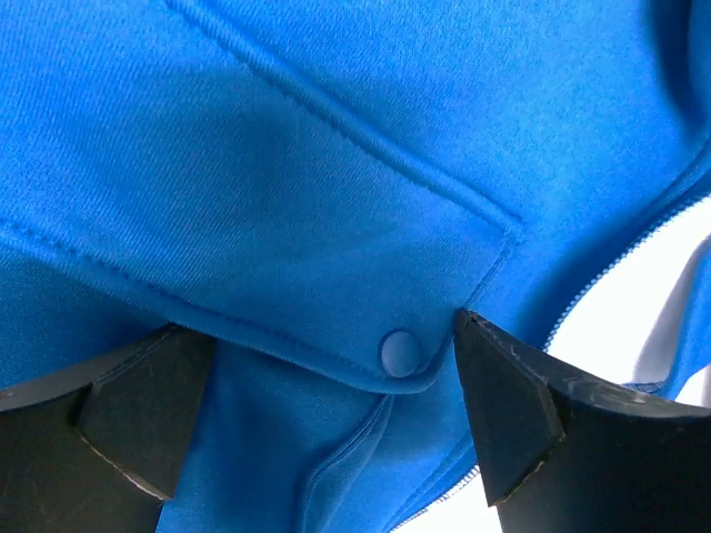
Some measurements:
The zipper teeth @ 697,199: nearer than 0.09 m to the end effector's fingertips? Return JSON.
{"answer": false}

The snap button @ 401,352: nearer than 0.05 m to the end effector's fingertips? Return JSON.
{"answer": true}

